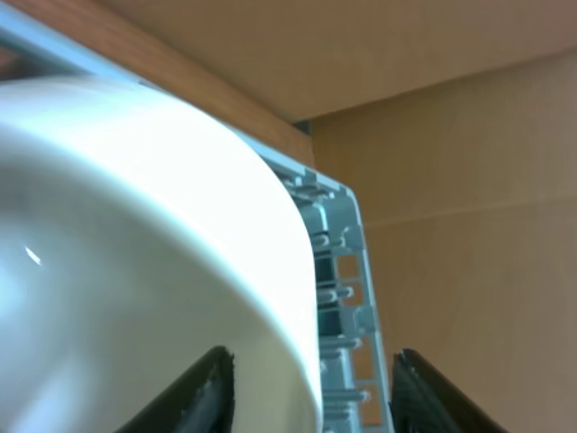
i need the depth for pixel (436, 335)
62cm

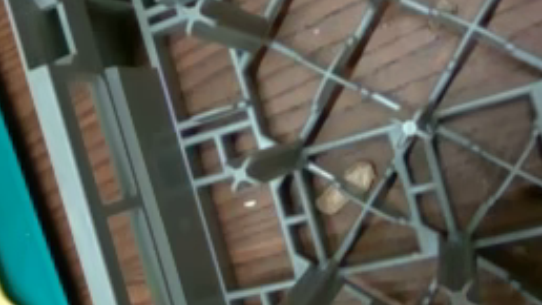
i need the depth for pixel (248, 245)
31cm

